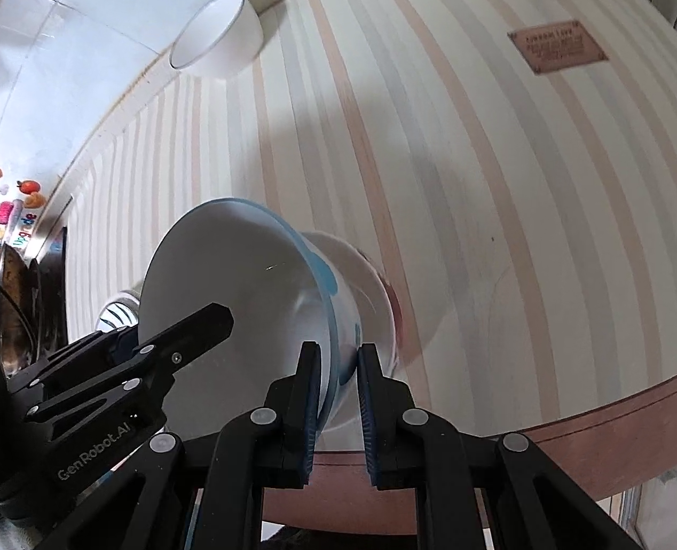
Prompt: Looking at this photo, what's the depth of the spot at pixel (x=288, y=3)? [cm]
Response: ~28.1 centimetres

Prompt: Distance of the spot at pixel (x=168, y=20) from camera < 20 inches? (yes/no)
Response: yes

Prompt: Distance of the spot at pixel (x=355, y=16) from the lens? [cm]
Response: ~24.0 centimetres

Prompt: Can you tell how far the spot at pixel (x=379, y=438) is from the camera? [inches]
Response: ~2.8 inches

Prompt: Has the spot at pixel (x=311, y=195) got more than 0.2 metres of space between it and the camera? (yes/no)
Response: yes

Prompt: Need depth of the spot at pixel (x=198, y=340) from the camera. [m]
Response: ~0.134 metres

